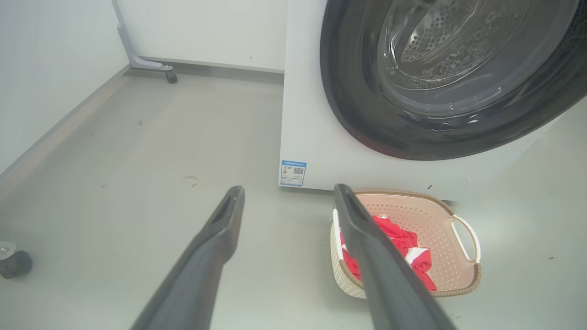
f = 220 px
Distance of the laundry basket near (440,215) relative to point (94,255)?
860 millimetres

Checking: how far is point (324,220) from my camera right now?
655 millimetres

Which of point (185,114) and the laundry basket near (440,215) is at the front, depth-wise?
the laundry basket near (440,215)

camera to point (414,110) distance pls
453 millimetres

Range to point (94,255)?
539 millimetres

